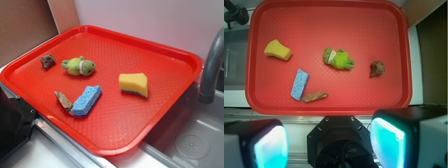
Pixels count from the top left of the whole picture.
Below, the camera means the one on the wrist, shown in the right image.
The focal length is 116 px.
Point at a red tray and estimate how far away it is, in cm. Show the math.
Location: (329, 108)
Opposite edges: (247, 57), (409, 57)
Size in the image = 409 - 247 = 162 px
Actual size ≈ 40.5 cm
Distance = focal length · actual size / size in the image = 116 · 40.5 / 162 = 29.0 cm
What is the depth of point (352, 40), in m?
0.291
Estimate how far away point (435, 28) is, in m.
0.239
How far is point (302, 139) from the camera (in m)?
0.275
